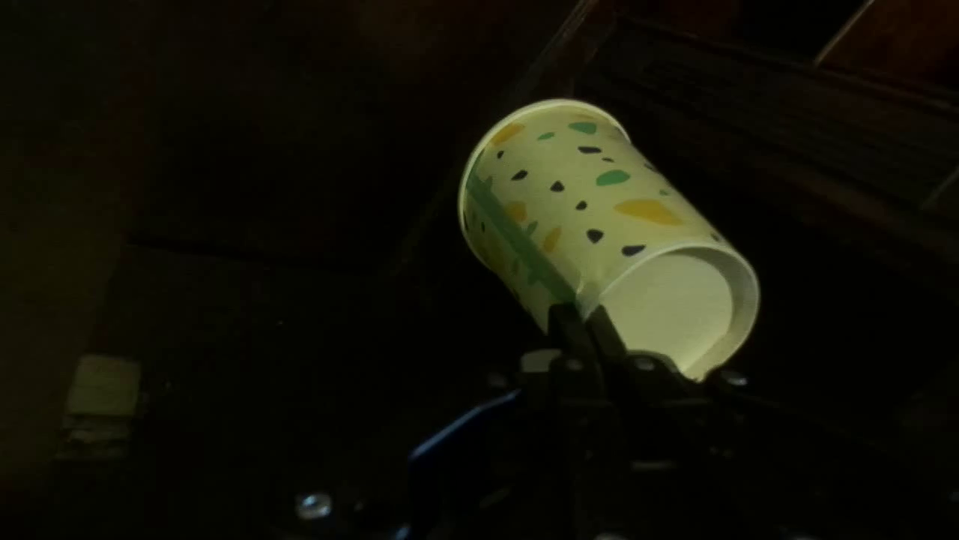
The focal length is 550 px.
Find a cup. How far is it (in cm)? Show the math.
Position in the image: (587, 233)
Endpoints: (532, 315), (671, 186)
Apparent size = sqrt((671 - 532)**2 + (315 - 186)**2) = 190 px
Physical size ~ 6.4 cm
Depth = focal length * physical size / apparent size = 550 * 6.4 / 190 = 18.5 cm
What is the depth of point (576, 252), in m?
0.171
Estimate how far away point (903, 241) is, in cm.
15.7
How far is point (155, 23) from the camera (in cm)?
22.7
